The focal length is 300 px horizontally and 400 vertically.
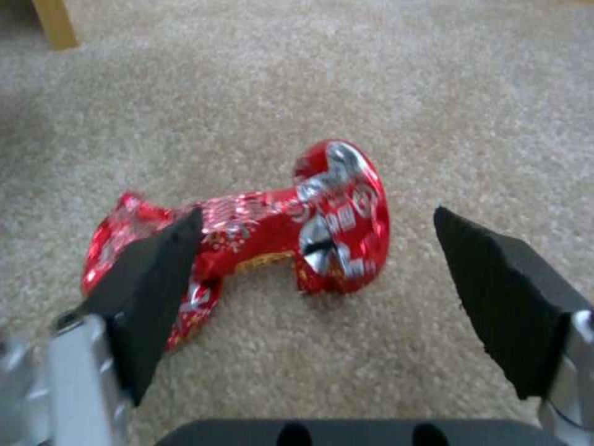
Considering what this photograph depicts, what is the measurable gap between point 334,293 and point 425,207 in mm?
79

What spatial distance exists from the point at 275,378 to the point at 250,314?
26mm

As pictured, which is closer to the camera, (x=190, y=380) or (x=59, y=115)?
(x=190, y=380)

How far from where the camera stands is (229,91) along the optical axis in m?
0.257

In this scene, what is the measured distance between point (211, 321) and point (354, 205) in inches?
2.94

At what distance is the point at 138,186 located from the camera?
18.5 centimetres

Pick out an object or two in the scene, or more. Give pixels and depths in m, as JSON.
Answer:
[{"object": "red wrapper", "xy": [271, 231], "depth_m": 0.141}]

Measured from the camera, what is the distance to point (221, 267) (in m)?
0.138

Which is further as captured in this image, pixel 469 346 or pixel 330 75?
pixel 330 75

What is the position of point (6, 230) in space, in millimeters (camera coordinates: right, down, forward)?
(-158, 3, 161)

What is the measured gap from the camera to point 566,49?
353 millimetres

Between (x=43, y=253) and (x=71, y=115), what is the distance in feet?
0.371

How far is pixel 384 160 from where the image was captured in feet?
0.692

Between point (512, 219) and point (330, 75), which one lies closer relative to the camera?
point (512, 219)

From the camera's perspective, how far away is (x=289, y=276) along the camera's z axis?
0.492 ft

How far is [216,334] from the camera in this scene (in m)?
0.131

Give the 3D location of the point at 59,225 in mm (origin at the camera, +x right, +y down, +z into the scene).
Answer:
(-132, 1, 164)

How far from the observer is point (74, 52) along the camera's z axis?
292mm
